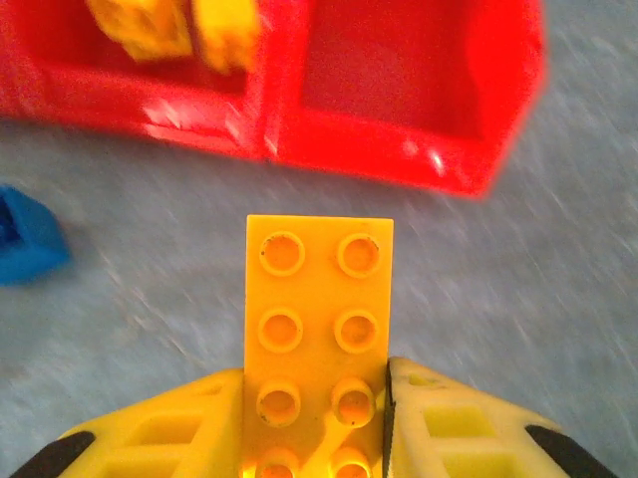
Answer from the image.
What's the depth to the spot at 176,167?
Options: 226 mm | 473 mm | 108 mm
226 mm
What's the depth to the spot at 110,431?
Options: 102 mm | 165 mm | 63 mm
63 mm
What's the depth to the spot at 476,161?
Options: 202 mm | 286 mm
202 mm
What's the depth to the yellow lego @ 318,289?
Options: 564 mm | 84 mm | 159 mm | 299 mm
84 mm
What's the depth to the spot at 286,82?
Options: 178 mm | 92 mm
178 mm
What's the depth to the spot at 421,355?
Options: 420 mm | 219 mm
219 mm
